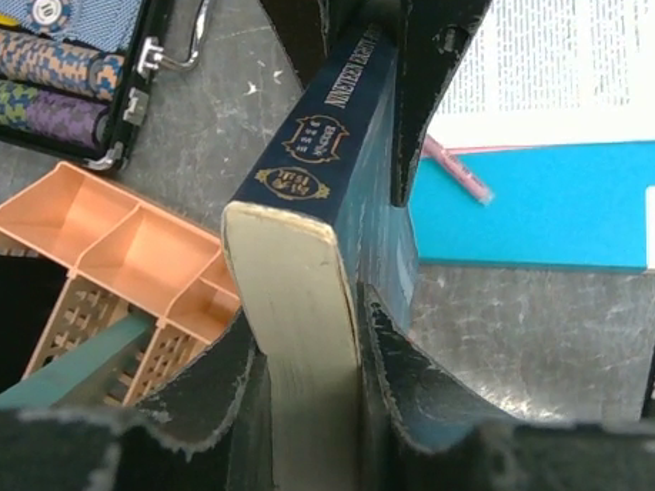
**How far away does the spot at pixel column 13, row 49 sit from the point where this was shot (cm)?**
Approximately 52.1 centimeters.

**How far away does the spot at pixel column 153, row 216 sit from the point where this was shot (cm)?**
Approximately 50.8 centimeters.

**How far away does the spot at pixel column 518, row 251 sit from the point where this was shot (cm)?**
Approximately 45.7 centimeters.

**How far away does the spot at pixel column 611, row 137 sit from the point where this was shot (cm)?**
Approximately 44.8 centimeters.

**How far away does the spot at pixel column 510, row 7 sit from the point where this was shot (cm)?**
Approximately 47.5 centimeters.

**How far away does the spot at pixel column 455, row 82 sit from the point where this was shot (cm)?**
Approximately 47.7 centimeters.

